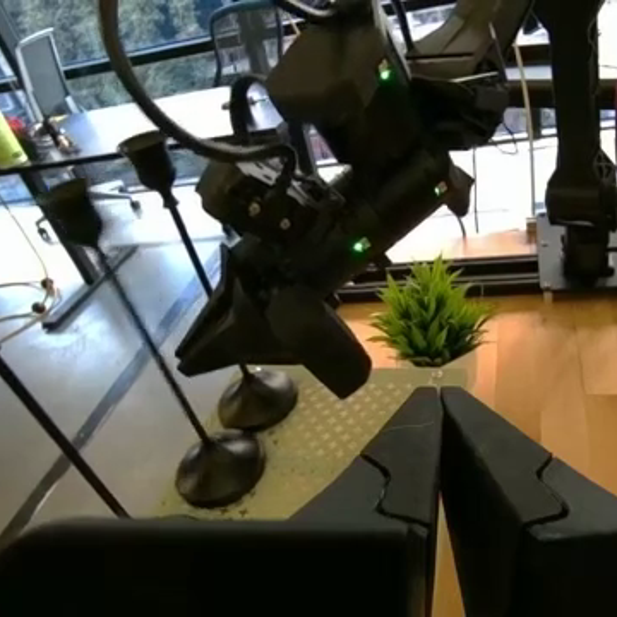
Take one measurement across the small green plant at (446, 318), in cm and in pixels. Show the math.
True span: about 11.5 cm
Endpoints: (381, 292), (484, 334)
Apparent span = sqrt((484 - 381)^2 + (334 - 292)^2) = 111 px
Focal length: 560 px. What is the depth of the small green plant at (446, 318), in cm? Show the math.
Depth = focal length * true span / apparent span = 560 * 11.5 / 111 = 58.0 cm
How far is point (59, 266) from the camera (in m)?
3.316
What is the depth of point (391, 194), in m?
0.332
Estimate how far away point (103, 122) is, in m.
2.580
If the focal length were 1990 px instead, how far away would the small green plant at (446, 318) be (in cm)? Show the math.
Depth = focal length * true span / apparent span = 1990 * 11.5 / 111 = 206.2 cm
